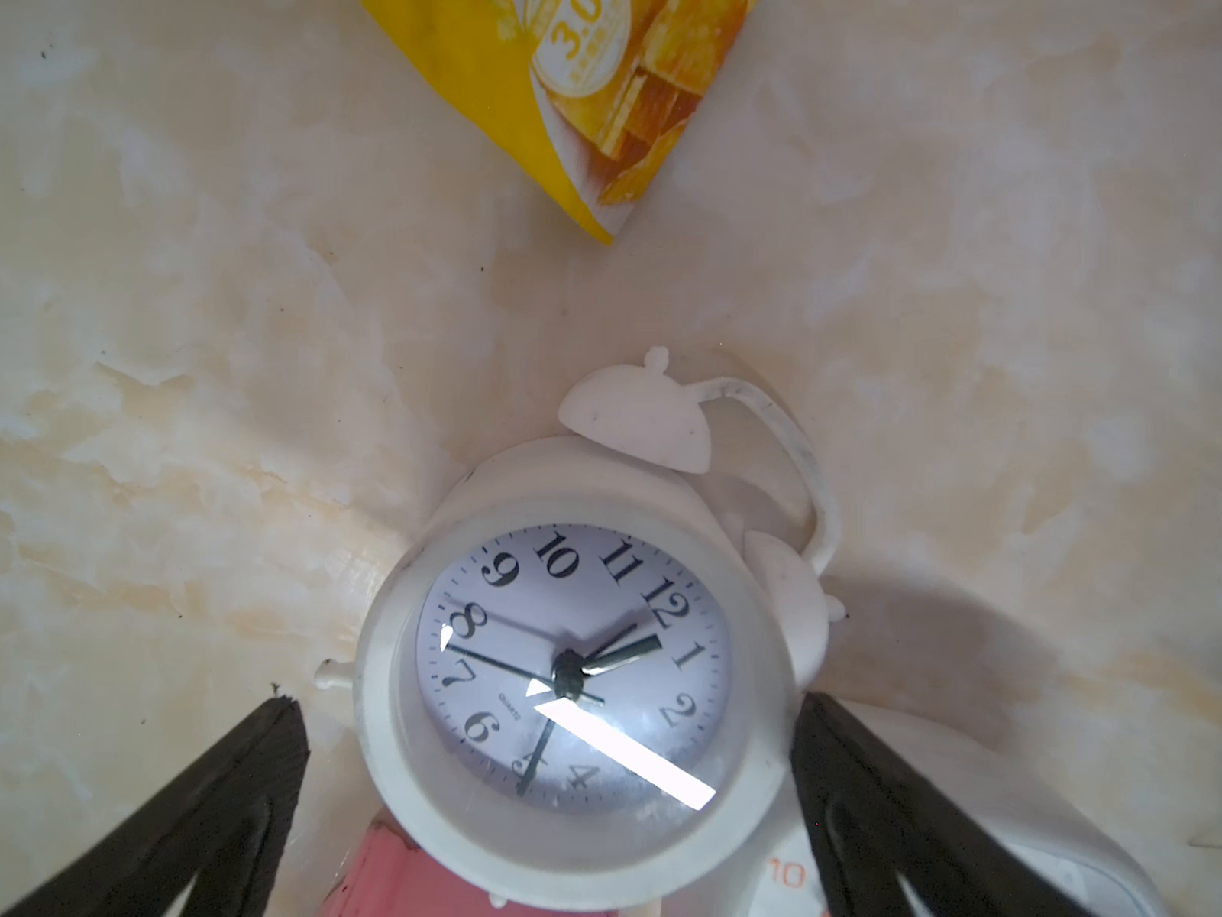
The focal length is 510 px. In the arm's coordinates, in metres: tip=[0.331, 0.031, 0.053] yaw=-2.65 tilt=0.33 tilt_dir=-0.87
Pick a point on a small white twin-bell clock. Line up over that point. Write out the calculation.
Small white twin-bell clock: pixel (574, 682)
Spot straight below the gripper: (543, 688)
Gap right in the image ≈ 0.007 m
Gap up in the image ≈ 0.002 m
Image right, in the arm's axes = (cos(yaw), sin(yaw)) = (cos(-2.65), sin(-2.65)) = (-0.882, -0.472)
Image up, in the arm's axes = (-sin(yaw), cos(yaw)) = (0.472, -0.882)
Move = gap right · image right + gap up · image up = 0.007 · (-0.882, -0.472) + 0.002 · (0.472, -0.882) = (-0.005, -0.005) m
New position = tip + move = (0.331, 0.031) + (-0.005, -0.005) = (0.326, 0.026) m
Length of the move = √((-0.005)² + (-0.005)²) = 0.007 m
Lined up before the move (within 0.02 m)? 0.007 < 0.02, so yes
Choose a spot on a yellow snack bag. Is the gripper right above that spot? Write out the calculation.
Yellow snack bag: pixel (593, 102)
Spot straight below the gripper: (543, 688)
Gap right in the image ≈ 0.011 m
Gap up in the image ≈ 0.109 m
Image right, in the arm's axes = (cos(yaw), sin(yaw)) = (cos(-2.65), sin(-2.65)) = (-0.882, -0.472)
Image up, in the arm's axes = (-sin(yaw), cos(yaw)) = (0.472, -0.882)
Move = gap right · image right + gap up · image up = 0.011 · (-0.882, -0.472) + 0.109 · (0.472, -0.882) = (0.042, -0.101) m
New position = tip + move = (0.331, 0.031) + (0.042, -0.101) = (0.373, -0.070) m
Length of the move = √(0.042² + (-0.101)²) = 0.109 m
Lined up (within 0.02 m)? 0.109 ≥ 0.02, so no
